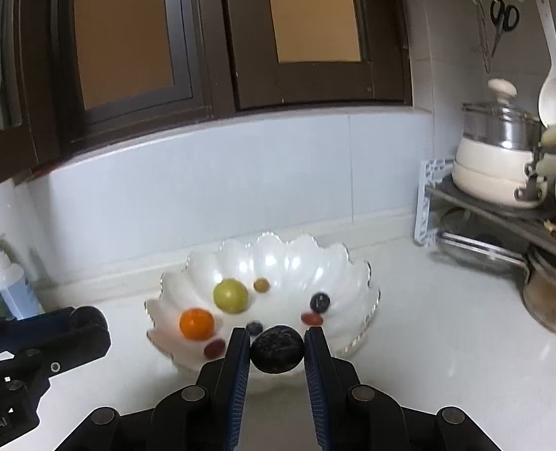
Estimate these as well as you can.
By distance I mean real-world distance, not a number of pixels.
The Euclidean distance from the spot at pixel (99, 443) to the spot at pixel (479, 398) measures 13.5in.
The depth of the spot at pixel (99, 443) is 1.9in.
Between the spot at pixel (462, 201) and the spot at pixel (353, 400), the one that lies farther from the camera is the spot at pixel (462, 201).
Looking through the camera, the spot at pixel (479, 398) is about 9.1in away.
The camera sees the spot at pixel (360, 92) at a depth of 20.8in.
The distance of the spot at pixel (353, 400) from the spot at pixel (360, 92) is about 22.3in.
Comparing how far the spot at pixel (334, 231) and the spot at pixel (345, 310) are from the camera, the farther is the spot at pixel (334, 231).
